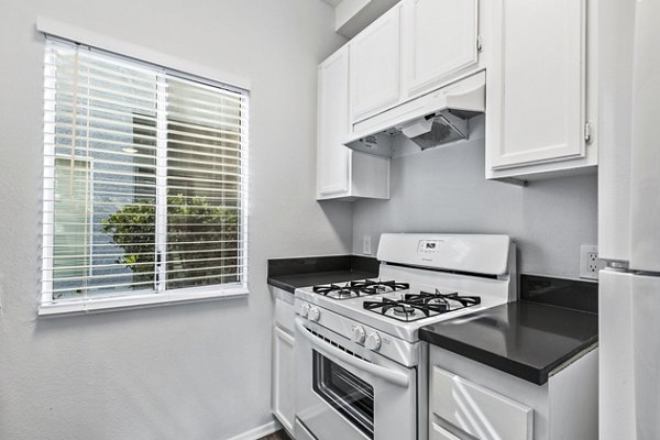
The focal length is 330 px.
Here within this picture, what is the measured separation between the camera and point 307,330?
158cm

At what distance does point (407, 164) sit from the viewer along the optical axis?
2.03m

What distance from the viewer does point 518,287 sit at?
57.6 inches

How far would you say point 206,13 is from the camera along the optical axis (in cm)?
182

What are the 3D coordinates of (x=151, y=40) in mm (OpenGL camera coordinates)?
(-905, 911, -1659)

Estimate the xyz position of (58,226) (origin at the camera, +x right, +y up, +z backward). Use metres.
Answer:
(-1.20, -0.03, -1.45)

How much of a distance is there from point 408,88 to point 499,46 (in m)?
0.44

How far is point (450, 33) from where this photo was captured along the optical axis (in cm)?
140

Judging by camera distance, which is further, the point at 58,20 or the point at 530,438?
the point at 58,20

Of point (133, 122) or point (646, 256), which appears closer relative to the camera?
point (646, 256)

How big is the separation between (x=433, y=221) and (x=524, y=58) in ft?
3.03

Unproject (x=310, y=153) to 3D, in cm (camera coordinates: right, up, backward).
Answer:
(-13, 45, -222)

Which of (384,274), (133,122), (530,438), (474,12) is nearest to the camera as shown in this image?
(530,438)

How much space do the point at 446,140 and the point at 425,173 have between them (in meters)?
0.23

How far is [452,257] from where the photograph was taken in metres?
1.61

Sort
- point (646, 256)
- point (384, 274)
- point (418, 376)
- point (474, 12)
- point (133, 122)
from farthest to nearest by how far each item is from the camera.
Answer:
point (384, 274), point (133, 122), point (474, 12), point (418, 376), point (646, 256)

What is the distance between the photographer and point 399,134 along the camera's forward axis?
2039 mm

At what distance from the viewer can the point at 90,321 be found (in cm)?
151

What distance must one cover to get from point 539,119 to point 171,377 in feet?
6.63

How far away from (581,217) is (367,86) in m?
1.19

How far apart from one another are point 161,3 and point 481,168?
1838 millimetres

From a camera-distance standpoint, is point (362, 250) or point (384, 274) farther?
point (362, 250)

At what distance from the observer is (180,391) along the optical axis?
5.68 ft
